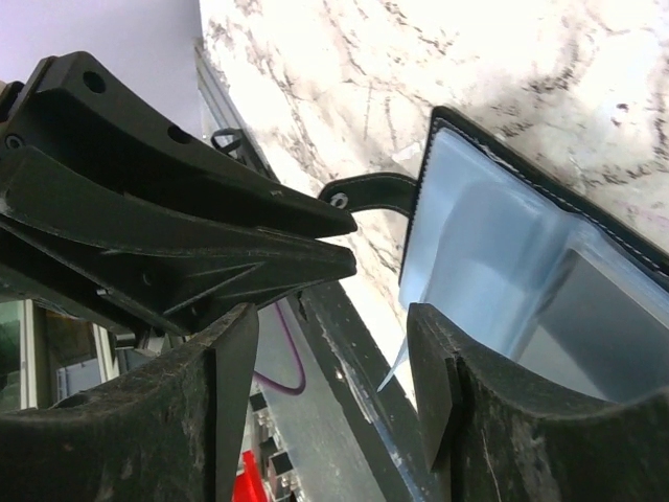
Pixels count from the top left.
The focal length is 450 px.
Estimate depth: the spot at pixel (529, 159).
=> 14.8 centimetres
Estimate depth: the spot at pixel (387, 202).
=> 21.2 centimetres
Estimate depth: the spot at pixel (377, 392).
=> 32.2 centimetres
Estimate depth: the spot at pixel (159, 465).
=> 7.4 centimetres
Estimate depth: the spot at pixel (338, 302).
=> 35.2 centimetres
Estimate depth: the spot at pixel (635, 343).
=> 11.6 centimetres
